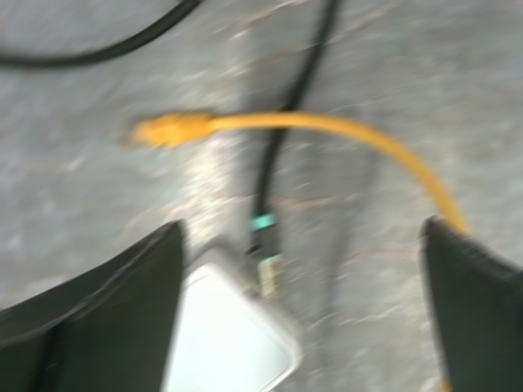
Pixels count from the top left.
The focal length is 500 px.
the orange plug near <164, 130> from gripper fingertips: 4.5 in
